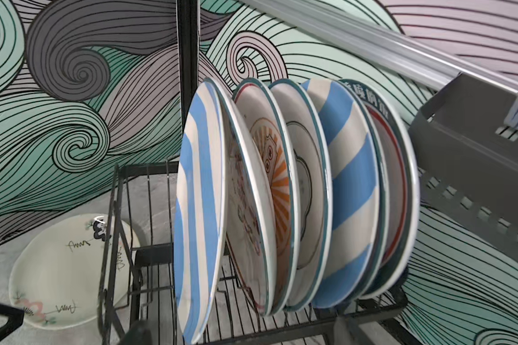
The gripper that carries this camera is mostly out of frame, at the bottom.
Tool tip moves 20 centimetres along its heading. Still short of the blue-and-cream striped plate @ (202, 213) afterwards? no
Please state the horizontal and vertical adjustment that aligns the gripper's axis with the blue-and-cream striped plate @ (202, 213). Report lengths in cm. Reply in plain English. The alignment correction needed for the blue-and-cream striped plate @ (202, 213) in gripper coordinates is 2.7 centimetres left and 4.8 centimetres down.
